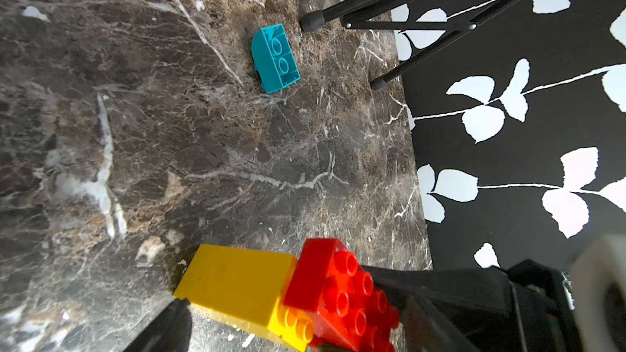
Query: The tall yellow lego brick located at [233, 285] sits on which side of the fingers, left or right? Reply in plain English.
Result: Left, that's it.
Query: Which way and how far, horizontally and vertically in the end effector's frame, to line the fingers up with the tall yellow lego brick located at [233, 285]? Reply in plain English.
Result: Move the gripper 3.0 cm left and 3.1 cm down.
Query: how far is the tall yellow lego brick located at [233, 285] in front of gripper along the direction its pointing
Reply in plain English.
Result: Around 3.4 cm to go.
